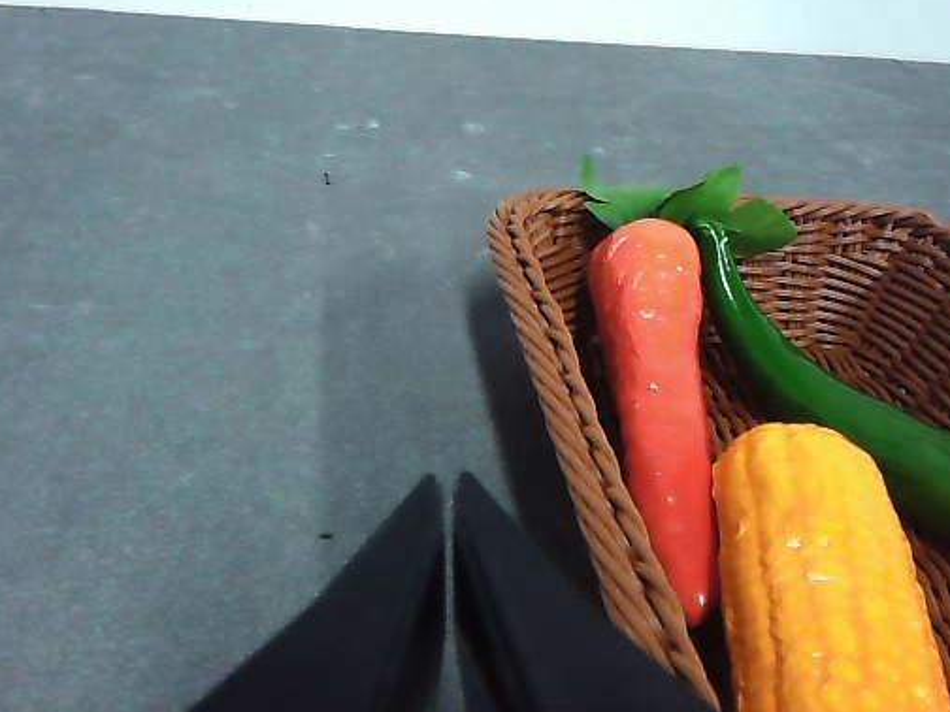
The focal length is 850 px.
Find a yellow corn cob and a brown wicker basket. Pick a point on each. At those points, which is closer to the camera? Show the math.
Yellow corn cob: pixel (822, 599), depth ≈ 19.4 cm
Brown wicker basket: pixel (894, 300), depth ≈ 35.6 cm
Comparison: 19.4 < 35.6
Answer: yellow corn cob
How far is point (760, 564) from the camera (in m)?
0.21
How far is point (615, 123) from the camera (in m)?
0.60
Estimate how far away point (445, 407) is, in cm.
32.7
